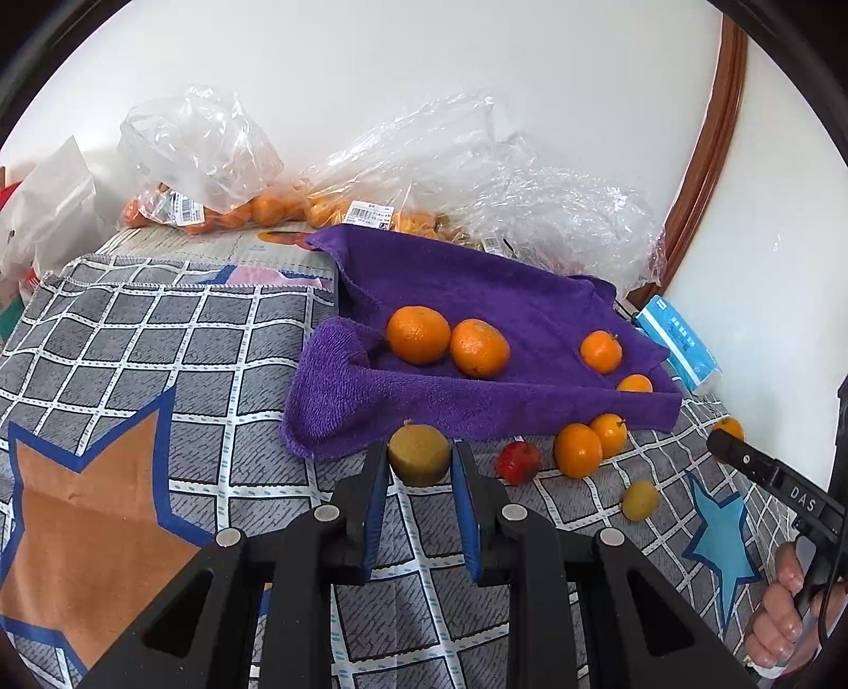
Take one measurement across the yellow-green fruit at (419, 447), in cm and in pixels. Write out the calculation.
Real size: about 2.3 cm
Edges: (419, 425), (419, 487)
Apparent size = 487 - 425 = 62 px
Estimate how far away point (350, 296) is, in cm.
21.8
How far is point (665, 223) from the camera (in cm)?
52.7
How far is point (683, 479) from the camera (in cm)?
20.9
